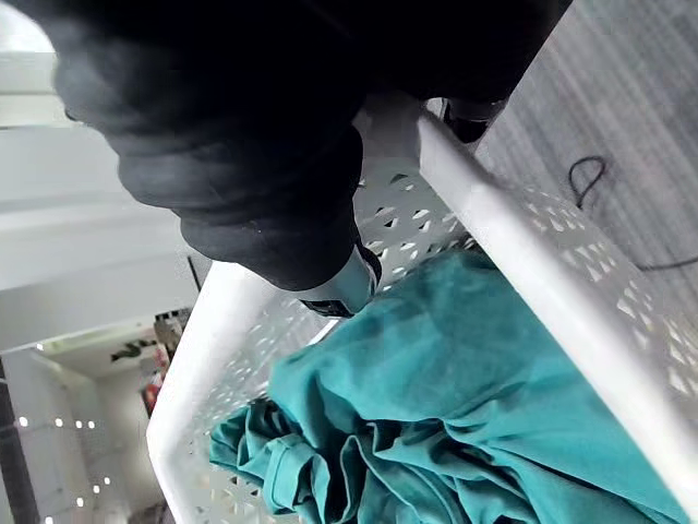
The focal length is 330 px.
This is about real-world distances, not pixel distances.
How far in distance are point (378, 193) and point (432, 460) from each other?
11.6 cm

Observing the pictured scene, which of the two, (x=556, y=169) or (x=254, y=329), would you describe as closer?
(x=254, y=329)

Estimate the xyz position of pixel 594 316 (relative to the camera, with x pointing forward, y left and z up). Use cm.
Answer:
(7.5, -5.9, -1.0)

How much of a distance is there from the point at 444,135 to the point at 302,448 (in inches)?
6.45

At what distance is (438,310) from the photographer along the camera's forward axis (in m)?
0.146

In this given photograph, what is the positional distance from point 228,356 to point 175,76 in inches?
4.68

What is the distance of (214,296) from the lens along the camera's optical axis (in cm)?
11.6

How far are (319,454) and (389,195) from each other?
13.8 cm

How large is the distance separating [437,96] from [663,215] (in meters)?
0.738

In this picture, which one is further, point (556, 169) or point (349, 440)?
point (556, 169)

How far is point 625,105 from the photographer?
0.586 metres

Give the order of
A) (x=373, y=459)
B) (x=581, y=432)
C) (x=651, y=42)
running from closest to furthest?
(x=581, y=432), (x=373, y=459), (x=651, y=42)

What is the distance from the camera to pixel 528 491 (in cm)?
12.4

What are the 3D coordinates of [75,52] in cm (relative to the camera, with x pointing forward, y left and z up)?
(4.1, 3.3, 2.8)

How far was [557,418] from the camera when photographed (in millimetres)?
119

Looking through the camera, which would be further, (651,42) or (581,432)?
(651,42)

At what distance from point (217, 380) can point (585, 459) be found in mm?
151

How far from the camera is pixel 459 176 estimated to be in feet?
0.279

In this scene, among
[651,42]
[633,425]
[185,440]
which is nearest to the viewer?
[633,425]

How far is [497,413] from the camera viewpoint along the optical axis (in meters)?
0.130

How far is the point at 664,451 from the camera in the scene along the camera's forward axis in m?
0.068

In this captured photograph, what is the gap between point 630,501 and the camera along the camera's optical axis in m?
0.111

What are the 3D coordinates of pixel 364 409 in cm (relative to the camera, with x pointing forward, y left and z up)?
(15.5, -1.2, -6.5)
